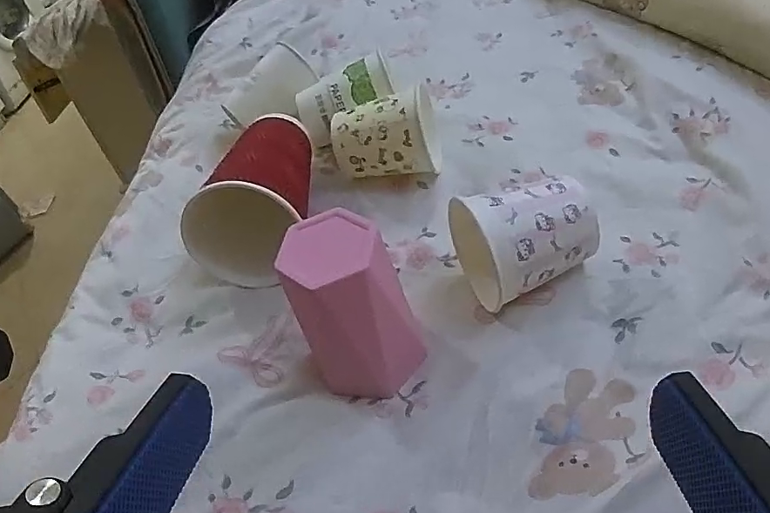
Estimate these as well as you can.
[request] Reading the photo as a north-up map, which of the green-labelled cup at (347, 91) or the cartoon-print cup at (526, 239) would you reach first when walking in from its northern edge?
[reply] the green-labelled cup
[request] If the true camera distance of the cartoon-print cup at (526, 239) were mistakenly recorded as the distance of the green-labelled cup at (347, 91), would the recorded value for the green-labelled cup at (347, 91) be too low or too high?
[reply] too low
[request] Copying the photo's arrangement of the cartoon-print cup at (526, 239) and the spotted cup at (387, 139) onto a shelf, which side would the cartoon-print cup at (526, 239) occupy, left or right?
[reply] right
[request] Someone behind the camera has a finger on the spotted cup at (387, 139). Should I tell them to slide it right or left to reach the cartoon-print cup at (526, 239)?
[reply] right
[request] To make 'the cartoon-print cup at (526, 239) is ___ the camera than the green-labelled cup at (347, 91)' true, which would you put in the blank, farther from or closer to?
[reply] closer to
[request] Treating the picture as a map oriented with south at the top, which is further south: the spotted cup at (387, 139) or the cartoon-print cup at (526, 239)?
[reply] the spotted cup
